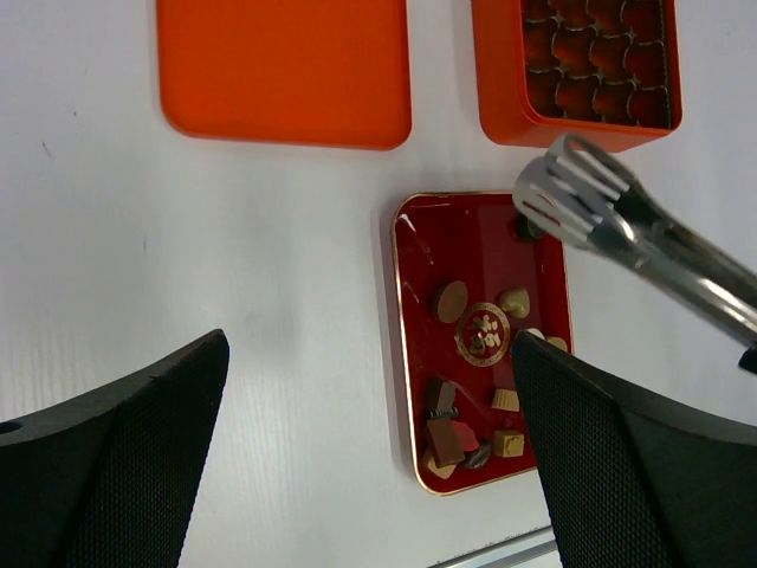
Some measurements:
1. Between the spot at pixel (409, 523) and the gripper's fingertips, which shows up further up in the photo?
In the photo, the gripper's fingertips appear further up.
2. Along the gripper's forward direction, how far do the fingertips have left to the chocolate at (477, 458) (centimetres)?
About 5.3 cm along the axis.
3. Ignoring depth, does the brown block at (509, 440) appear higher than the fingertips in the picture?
No.
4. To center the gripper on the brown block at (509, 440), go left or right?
Pretty sure it's right.
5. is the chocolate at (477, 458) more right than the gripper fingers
Yes.
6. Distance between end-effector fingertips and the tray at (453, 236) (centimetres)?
Close to 25.9 cm.
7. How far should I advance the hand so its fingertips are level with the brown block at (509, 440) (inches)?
2.7 in forward.
